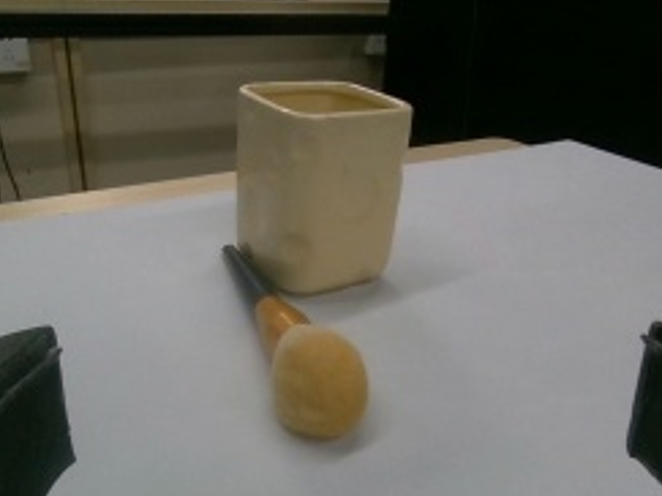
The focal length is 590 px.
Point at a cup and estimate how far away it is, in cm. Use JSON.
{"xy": [322, 129], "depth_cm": 29.9}
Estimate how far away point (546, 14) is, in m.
1.274
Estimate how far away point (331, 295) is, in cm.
35.9
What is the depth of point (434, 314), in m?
0.348
